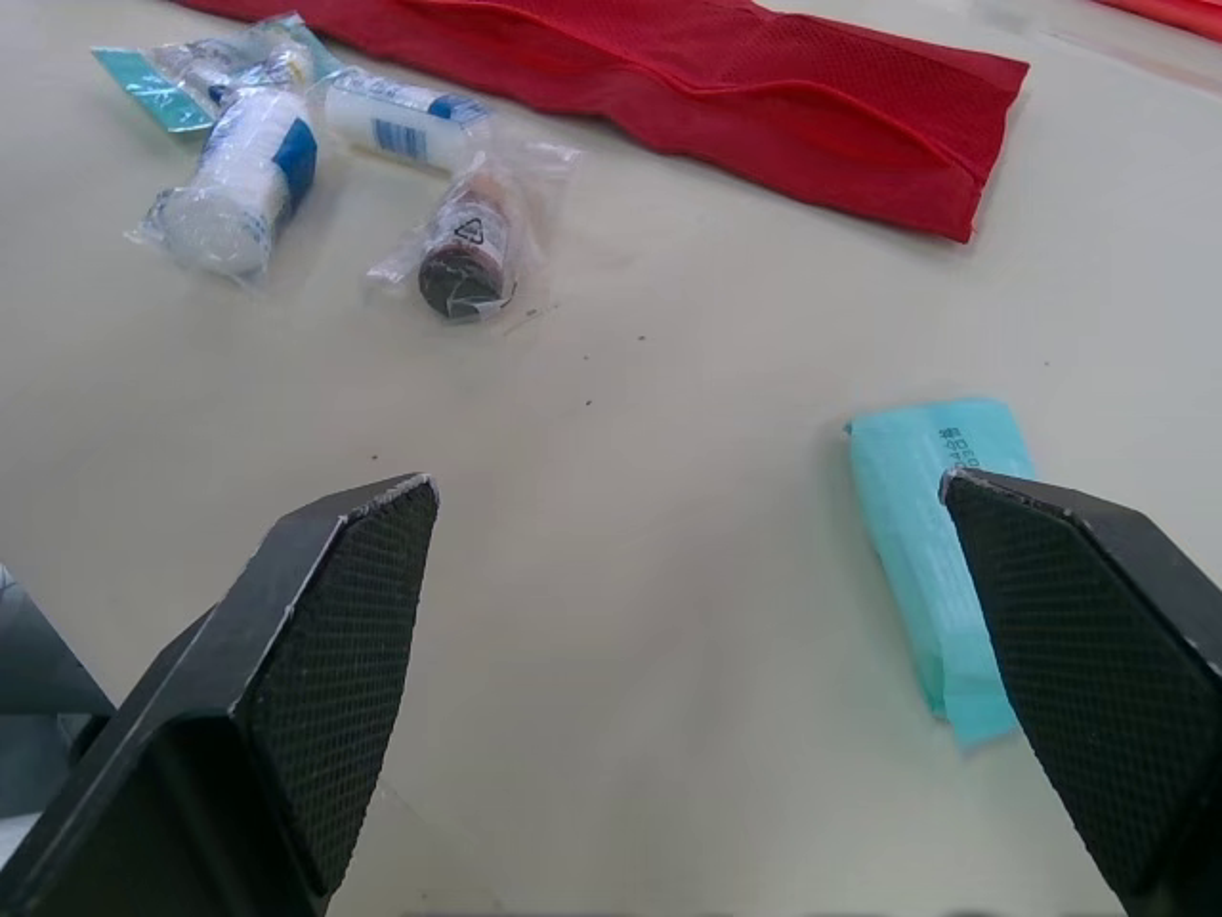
Q1. If a sideways scanning beam hits the teal packet @ (902,449) after the white roll, is it travelling toward the left or right?
A1. right

Q2. Between saying the white roll is on the photo's right and saying it is on the photo's left, which is the mistake, the second or the first?
A2. the first

Q3. Suppose a haze effect is added that grows stronger toward the bottom of the picture; which of the teal packet @ (902,449) or the white roll looks hazier?
A3. the teal packet

